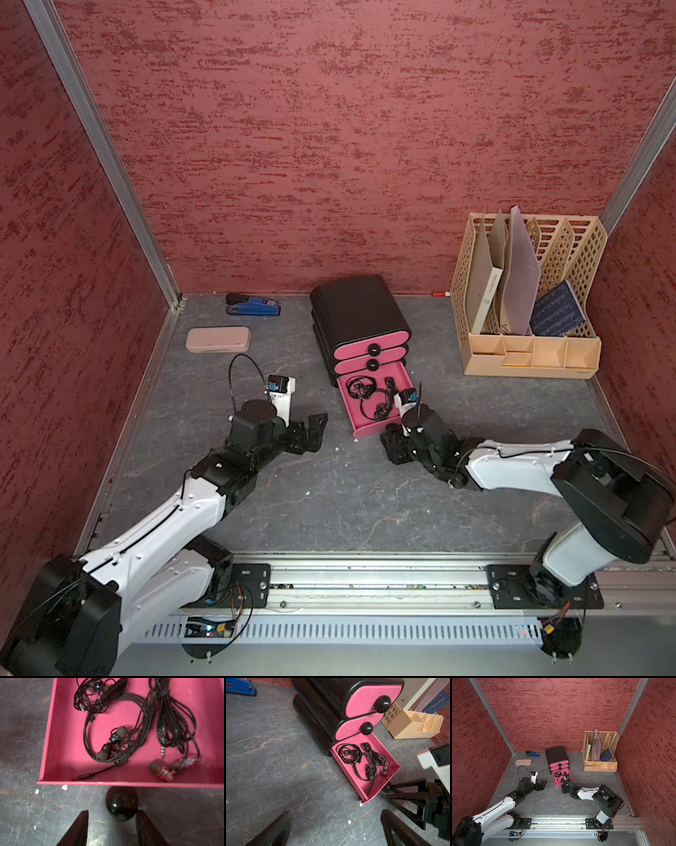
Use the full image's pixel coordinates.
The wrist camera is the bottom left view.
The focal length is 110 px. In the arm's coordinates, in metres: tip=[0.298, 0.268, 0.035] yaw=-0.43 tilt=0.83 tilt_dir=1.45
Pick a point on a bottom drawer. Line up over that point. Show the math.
Bottom drawer: pixel (66, 737)
Going straight down, the gripper lands at: (110, 816)
Gap right in the image ≈ -0.066 m
Gap up in the image ≈ 0.085 m
Image right, in the arm's axes = (cos(yaw), sin(yaw)) = (cos(-0.43), sin(-0.43)) = (0.909, -0.417)
Image up, in the arm's axes = (-sin(yaw), cos(yaw)) = (0.417, 0.909)
Move = gap right × image right + gap up × image up = -0.066 × (0.909, -0.417) + 0.085 × (0.417, 0.909) = (-0.025, 0.105) m
Target = tip + move = (0.298, 0.268) + (-0.025, 0.105) = (0.273, 0.373) m
Distance to move = √((-0.025)² + 0.105²) = 0.108 m
Already lined up (within 0.02 m)? 0.108 ≥ 0.02, so no
